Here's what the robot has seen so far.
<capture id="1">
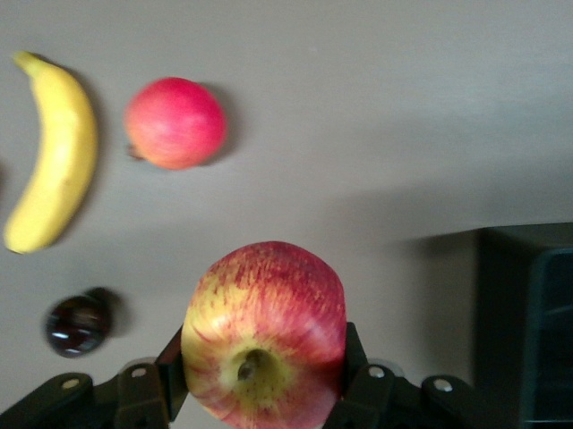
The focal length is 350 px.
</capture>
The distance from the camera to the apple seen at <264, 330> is 0.117 metres.
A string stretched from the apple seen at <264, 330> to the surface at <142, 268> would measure 0.287 metres.
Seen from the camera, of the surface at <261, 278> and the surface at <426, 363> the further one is the surface at <426, 363>.
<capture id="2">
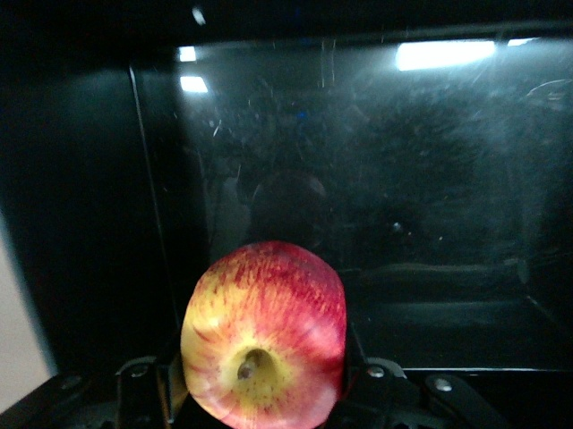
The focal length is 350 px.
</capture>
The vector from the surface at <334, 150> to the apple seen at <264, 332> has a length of 0.119 metres.
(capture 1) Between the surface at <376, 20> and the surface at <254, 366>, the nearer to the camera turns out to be the surface at <254, 366>.
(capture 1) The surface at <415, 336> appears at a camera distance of 0.364 metres.
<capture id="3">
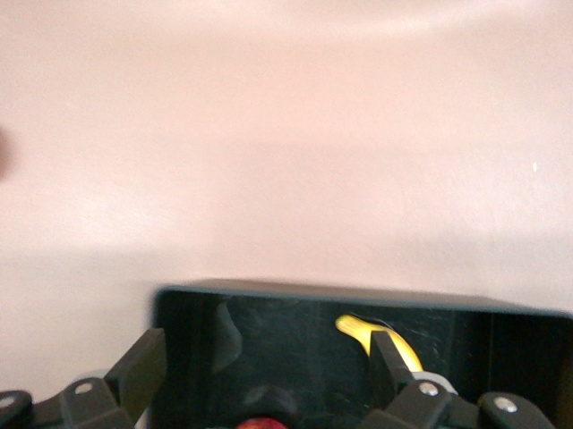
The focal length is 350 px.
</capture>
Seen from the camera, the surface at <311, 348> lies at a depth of 0.346 metres.
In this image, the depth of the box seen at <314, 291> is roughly 0.350 metres.
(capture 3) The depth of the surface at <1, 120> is 0.368 metres.
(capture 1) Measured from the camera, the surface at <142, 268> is 0.363 metres away.
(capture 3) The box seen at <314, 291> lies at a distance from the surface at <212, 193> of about 0.145 metres.
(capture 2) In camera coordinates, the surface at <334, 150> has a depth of 0.199 metres.
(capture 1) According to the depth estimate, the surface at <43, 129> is 0.307 metres from the camera.
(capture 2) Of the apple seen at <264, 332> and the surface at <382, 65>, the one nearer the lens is the apple seen at <264, 332>.
